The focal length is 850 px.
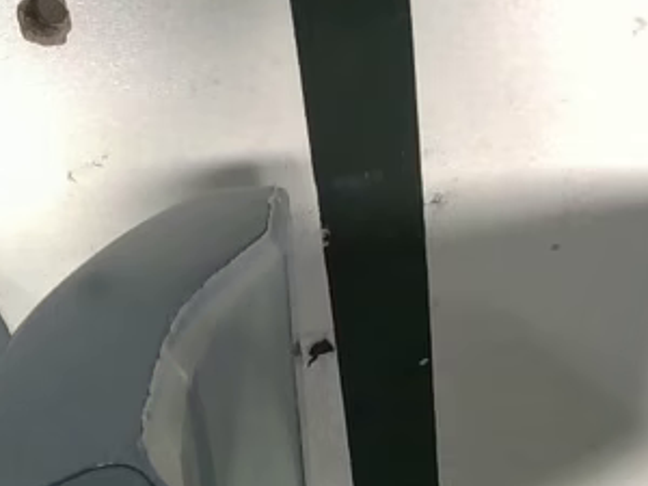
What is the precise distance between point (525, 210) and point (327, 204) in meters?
0.039

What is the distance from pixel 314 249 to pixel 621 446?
92mm

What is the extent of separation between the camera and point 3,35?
0.454ft

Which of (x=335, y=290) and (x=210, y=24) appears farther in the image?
(x=335, y=290)

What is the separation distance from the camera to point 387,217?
0.163m

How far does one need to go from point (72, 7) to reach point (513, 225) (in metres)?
0.091

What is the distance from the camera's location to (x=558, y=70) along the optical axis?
154mm

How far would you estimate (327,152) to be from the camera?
155mm

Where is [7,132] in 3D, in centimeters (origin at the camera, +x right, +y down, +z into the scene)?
(-5.6, -1.9, 14.6)

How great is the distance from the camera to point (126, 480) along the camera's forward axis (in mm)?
72

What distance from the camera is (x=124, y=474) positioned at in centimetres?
7.3

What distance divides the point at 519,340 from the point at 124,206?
8.7 centimetres

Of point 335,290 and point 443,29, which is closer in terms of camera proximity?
point 443,29

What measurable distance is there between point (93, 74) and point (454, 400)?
0.103 m

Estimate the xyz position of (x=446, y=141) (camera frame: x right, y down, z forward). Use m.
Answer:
(0.022, -0.019, 0.158)

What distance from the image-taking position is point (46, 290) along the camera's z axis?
0.161 meters

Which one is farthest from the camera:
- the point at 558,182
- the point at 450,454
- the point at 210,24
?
the point at 450,454

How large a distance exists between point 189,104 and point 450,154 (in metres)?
0.049

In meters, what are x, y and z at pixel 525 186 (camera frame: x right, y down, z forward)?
(0.038, -0.011, 0.164)

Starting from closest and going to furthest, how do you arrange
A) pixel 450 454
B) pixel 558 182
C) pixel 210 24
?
1. pixel 210 24
2. pixel 558 182
3. pixel 450 454

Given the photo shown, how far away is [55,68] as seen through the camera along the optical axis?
142 mm

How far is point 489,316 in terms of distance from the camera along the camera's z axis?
0.178 meters
